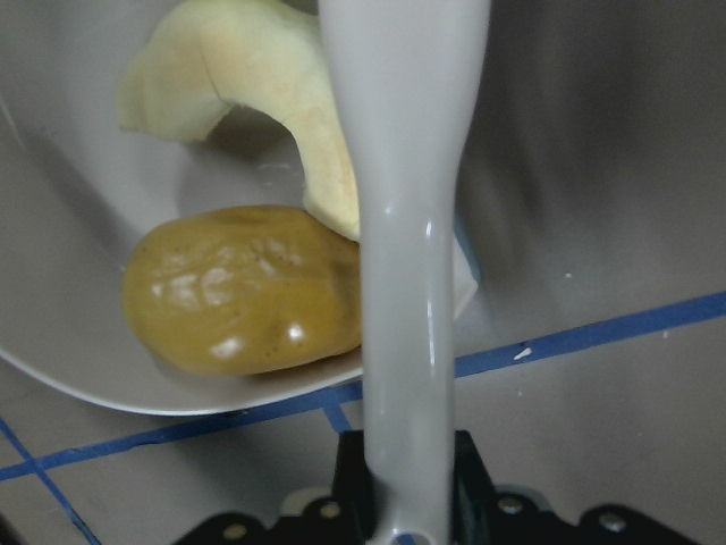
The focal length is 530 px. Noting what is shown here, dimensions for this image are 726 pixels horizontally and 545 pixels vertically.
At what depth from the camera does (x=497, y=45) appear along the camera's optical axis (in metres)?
0.171

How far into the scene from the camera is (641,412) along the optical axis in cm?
21.4

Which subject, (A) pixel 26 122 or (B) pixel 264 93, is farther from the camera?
(A) pixel 26 122

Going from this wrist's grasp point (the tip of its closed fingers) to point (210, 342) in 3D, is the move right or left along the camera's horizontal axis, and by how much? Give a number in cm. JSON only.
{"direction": "left", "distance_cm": 6.1}

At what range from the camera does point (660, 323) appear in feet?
0.643

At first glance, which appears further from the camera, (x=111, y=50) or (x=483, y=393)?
(x=483, y=393)

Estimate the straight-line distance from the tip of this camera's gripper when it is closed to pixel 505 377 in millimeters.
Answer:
81

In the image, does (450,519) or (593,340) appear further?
(593,340)

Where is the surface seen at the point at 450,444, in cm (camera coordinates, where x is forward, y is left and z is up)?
(13.5, -2.2, -4.4)

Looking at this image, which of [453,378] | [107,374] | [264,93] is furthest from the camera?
[107,374]

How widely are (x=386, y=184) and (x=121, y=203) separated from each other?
0.518 ft

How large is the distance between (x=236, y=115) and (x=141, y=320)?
3.33 inches

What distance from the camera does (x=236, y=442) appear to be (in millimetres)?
289

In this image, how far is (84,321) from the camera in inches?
8.59

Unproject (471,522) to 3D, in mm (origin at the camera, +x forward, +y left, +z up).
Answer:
(123, -25, -58)

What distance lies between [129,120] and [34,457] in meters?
0.271

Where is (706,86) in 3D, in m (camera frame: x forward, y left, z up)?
(0.160, -0.105, 0.057)

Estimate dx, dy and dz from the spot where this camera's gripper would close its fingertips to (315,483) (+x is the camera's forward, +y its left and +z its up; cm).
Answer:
(12.6, 3.9, -5.6)

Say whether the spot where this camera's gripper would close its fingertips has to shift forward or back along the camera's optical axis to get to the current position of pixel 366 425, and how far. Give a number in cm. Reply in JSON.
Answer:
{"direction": "back", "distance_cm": 2.4}

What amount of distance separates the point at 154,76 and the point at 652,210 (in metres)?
0.175

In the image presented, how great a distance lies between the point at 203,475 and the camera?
31.0 cm

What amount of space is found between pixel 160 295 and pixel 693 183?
17.6 centimetres

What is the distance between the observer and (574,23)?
16.3 cm

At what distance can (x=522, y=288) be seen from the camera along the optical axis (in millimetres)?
205

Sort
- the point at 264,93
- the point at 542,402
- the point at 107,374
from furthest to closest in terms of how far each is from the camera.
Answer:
the point at 542,402 > the point at 107,374 > the point at 264,93

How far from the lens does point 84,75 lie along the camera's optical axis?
0.695ft

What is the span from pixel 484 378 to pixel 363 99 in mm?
145
